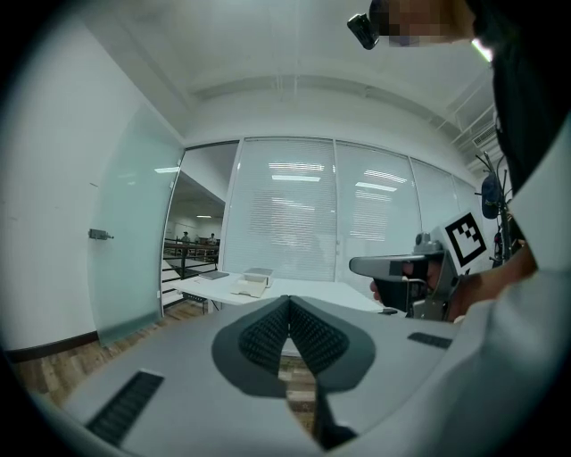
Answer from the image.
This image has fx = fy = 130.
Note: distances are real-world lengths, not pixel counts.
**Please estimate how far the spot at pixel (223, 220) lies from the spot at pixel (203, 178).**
Roughly 1699mm

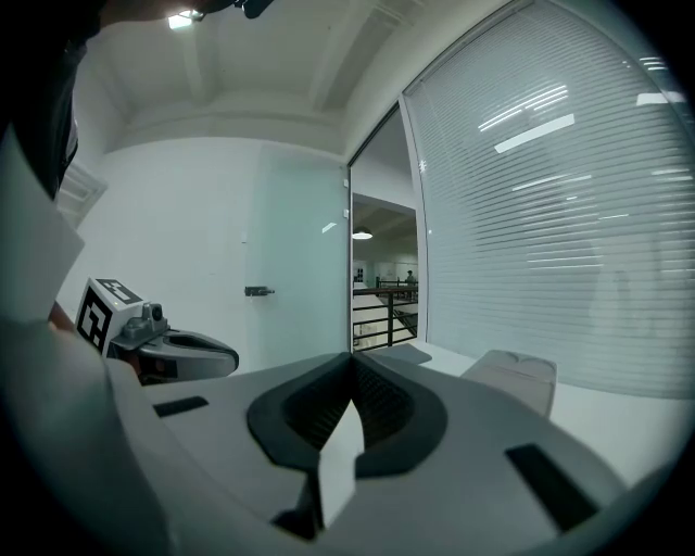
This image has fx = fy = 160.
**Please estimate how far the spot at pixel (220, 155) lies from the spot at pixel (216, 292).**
Roughly 1226mm

